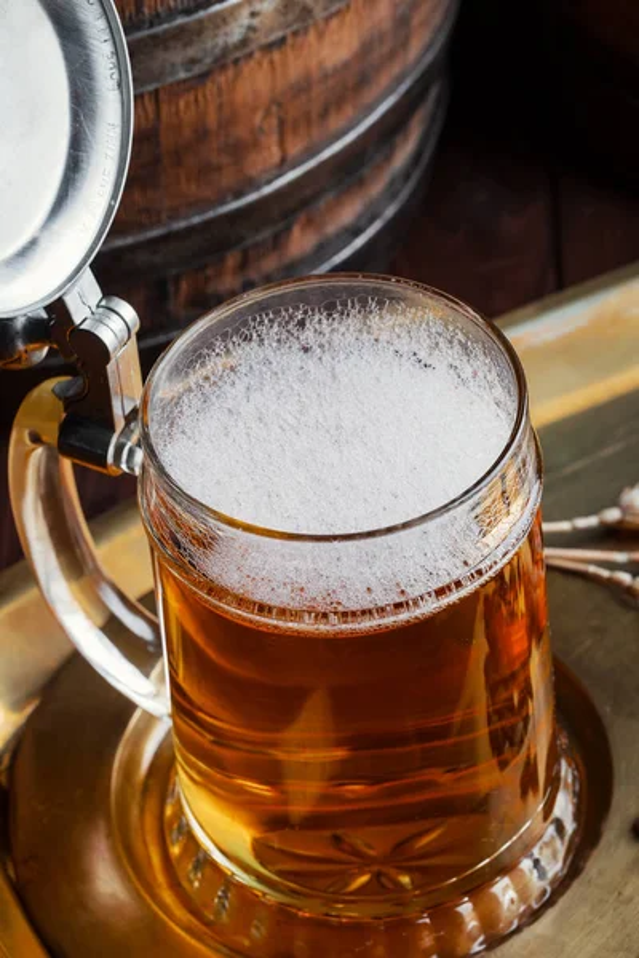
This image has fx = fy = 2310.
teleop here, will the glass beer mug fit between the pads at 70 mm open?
no
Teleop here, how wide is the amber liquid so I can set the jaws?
About 86 mm, judging by the image.
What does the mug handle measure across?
Close to 16 mm.
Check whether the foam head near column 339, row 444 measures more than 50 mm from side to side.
yes
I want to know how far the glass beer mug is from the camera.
The glass beer mug sits about 499 mm away.
